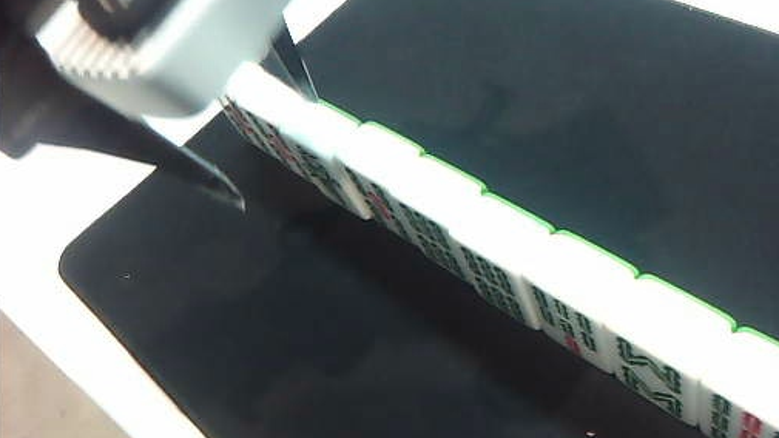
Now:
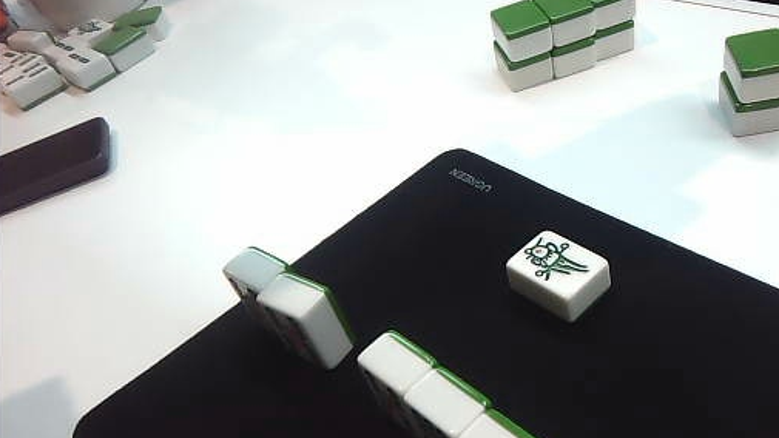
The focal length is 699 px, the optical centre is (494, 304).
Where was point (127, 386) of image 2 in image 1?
[106, 214]
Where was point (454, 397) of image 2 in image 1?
[446, 183]
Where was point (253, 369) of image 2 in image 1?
[235, 185]
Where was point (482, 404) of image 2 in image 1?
[477, 188]
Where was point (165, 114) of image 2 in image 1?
out of view
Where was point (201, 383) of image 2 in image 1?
[182, 204]
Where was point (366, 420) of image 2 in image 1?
[359, 227]
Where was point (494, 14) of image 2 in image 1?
out of view
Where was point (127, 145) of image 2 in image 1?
out of view
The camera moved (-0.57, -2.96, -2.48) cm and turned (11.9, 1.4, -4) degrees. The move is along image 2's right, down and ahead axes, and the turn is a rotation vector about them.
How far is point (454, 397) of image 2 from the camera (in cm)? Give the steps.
In image 1: (446, 183)
Lens distortion: small
Without the rotation = (446, 183) rotated by (-11.9, -1.4, 4) degrees = (433, 326)
Shift in y = 326 - 397 = -71 px
Pixels from centre = 326 - 304 = 22 px
Depth = (focal length · move down - pixels from centre · move ahead) / shift = (699 · (-2.96) - 22 · (-2.48)) / (-71) = (-2069.04 - (-54.56)) / (-71) = -2014.48 / (-71) = 28.4 cm
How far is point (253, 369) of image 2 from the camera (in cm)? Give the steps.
In image 1: (235, 185)
Lens distortion: small
Without the rotation = (235, 185) rotated by (-11.9, -1.4, 4) degrees = (224, 313)
Shift in y = 313 - 369 = -56 px
Pixels from centre = 313 - 304 = 9 px
Depth = (focal length · move down - pixels from centre · move ahead) / shift = (699 · (-2.96) - 9 · (-2.48)) / (-56) = (-2069.04 - (-22.32)) / (-56) = -2046.72 / (-56) = 36.5 cm
